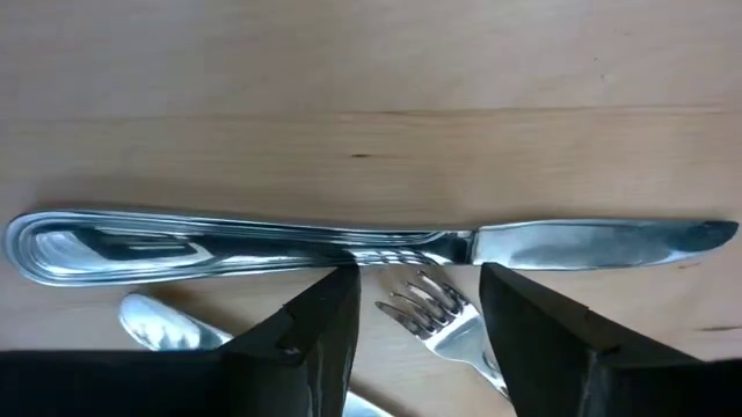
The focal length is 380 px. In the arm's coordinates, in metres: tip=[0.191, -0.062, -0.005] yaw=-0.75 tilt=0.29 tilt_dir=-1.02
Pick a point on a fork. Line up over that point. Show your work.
Fork: pixel (435, 319)
Going straight down, the gripper lands at: (405, 271)
Gap right in the picture: about 0.010 m
Gap up in the picture: about -0.019 m
Picture right, in the arm's axes = (cos(yaw), sin(yaw)) = (cos(-0.75), sin(-0.75)) = (0.732, -0.682)
Picture up, in the arm's axes = (-sin(yaw), cos(yaw)) = (0.682, 0.732)
Move = gap right * picture right + gap up * picture up = 0.010 * (0.732, -0.682) + (-0.019) * (0.682, 0.732) = (-0.006, -0.021) m
New position = tip + move = (0.191, -0.062) + (-0.006, -0.021) = (0.185, -0.083) m
Length of the move = sqrt((-0.006)^2 + (-0.021)^2) = 0.022 m
Lined up before the move (within 0.02 m)? 0.022 >= 0.02, so no
